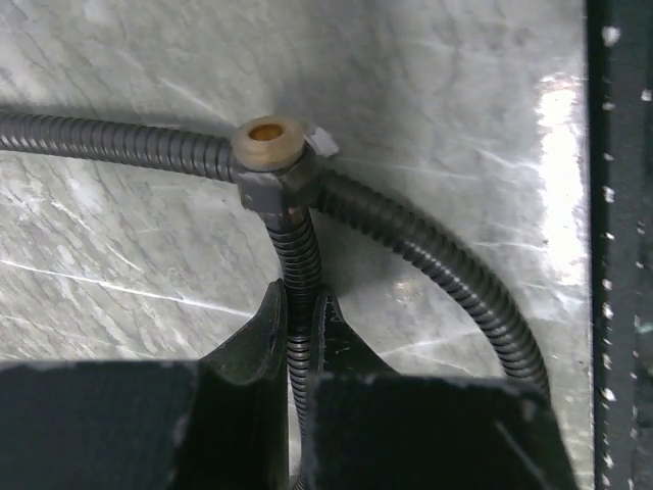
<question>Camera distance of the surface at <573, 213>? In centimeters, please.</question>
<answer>11.8 centimeters</answer>
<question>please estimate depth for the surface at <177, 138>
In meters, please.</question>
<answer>0.127 meters</answer>
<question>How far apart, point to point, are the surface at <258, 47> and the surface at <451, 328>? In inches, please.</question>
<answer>4.6 inches</answer>
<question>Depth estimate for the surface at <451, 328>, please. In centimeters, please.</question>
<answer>14.9 centimeters</answer>
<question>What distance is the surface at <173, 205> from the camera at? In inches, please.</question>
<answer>6.0 inches</answer>
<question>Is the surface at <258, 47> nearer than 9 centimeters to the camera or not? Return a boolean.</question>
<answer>False</answer>
